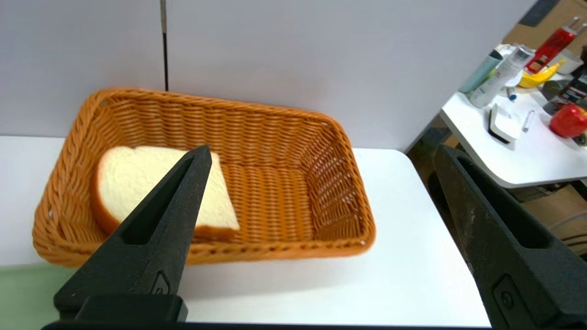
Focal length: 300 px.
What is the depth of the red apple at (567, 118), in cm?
76.4
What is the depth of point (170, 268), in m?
0.081
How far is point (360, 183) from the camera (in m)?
0.336
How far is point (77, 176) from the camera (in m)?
0.261
